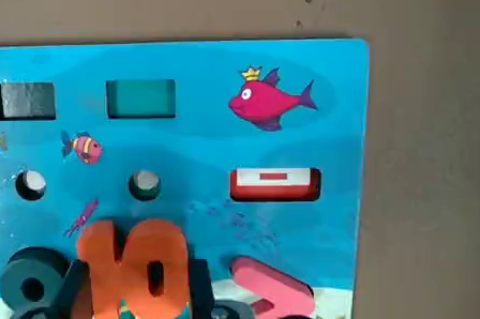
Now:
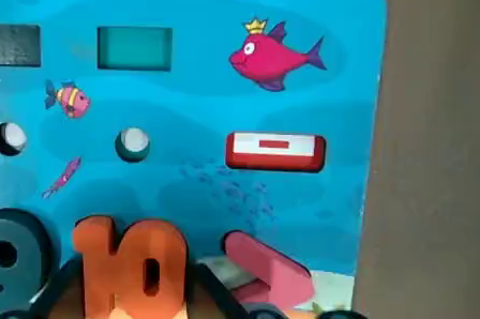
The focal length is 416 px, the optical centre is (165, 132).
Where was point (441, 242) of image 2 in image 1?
[430, 255]
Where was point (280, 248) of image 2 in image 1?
[283, 269]
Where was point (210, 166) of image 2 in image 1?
[216, 200]
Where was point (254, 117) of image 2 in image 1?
[254, 154]
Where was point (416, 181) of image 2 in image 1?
[404, 203]
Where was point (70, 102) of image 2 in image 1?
[85, 149]
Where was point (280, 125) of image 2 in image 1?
[278, 161]
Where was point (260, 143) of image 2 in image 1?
[261, 176]
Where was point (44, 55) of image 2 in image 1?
[58, 108]
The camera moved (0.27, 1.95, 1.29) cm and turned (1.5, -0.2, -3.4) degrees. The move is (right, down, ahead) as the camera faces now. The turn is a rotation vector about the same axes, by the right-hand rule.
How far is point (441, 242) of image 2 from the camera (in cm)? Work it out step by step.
Same point in image 1: (430, 255)
Lens distortion: small
With the camera's turn undone = (430, 255) rotated by (-1.5, 0.2, 3.4) degrees = (426, 283)
Disparity in y = 283 - 242 = 41 px
Pixels from centre = 283 - 132 = 151 px
Depth = (focal length × move down - pixels from centre × move ahead) / disparity = (416 × 1.95 - 151 × 1.29) / 41 = (811.2 - 194.79) / 41 = 616.41 / 41 = 15.0 cm
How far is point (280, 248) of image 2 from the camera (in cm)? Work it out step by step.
Same point in image 1: (283, 269)
Lens distortion: small
With the camera's turn undone = (283, 269) rotated by (-1.5, 0.2, 3.4) degrees = (277, 288)
Disparity in y = 288 - 248 = 40 px
Pixels from centre = 288 - 132 = 156 px
Depth = (focal length × move down - pixels from centre × move ahead) / disparity = (416 × 1.95 - 156 × 1.29) / 40 = (811.2 - 201.24) / 40 = 609.96 / 40 = 15.2 cm
